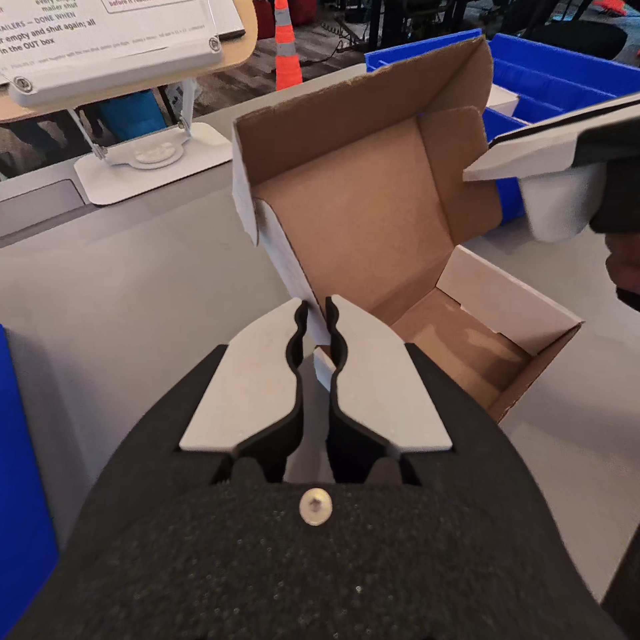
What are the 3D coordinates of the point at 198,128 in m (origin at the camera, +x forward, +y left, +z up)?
(0.483, 0.218, 0.344)

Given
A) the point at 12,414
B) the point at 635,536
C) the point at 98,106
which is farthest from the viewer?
the point at 98,106

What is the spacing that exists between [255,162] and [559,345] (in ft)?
0.731

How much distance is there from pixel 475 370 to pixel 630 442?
0.107m

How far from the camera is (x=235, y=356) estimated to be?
0.292 ft

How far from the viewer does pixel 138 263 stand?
1.001ft

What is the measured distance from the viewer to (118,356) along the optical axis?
0.241m

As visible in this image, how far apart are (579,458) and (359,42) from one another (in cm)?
417.9

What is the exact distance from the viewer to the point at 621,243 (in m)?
0.156

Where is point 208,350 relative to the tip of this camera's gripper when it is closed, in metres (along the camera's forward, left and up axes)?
(0.098, 0.099, -0.037)

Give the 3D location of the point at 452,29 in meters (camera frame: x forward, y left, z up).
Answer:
(2.751, -1.361, 2.980)

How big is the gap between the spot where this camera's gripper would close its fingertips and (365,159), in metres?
0.100

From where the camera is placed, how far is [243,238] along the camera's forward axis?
32.2cm

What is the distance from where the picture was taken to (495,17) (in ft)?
10.623

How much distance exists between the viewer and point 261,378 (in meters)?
0.080

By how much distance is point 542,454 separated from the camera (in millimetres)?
187

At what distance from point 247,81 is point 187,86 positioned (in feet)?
9.524

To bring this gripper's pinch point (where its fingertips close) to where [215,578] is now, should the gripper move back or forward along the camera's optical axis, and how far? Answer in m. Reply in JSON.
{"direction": "back", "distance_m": 0.102}

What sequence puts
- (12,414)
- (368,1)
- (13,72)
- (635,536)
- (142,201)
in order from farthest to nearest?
(368,1) > (142,201) > (13,72) > (12,414) > (635,536)

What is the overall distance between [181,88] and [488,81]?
93.37 inches

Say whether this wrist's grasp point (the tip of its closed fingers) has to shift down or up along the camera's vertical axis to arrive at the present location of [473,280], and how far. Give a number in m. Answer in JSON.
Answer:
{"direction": "up", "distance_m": 0.023}

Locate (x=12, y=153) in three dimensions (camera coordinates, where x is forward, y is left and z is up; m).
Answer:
(1.891, 2.163, 1.170)

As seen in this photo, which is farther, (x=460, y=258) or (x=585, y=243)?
(x=585, y=243)

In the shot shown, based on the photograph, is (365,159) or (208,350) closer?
(365,159)

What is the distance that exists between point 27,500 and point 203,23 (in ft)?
1.553

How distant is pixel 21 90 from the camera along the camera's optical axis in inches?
9.65
